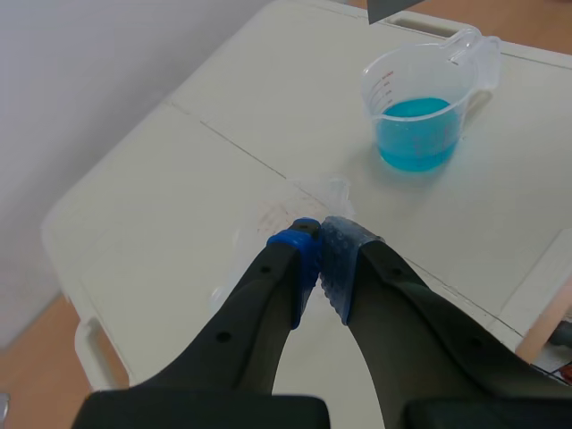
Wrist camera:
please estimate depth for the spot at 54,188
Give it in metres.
0.648 m

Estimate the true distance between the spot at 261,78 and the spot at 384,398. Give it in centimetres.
50.5 cm

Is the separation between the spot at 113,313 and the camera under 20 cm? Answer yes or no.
no

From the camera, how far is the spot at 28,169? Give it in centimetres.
60.2 cm

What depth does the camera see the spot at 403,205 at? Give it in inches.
13.3 in

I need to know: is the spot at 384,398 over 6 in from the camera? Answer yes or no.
no

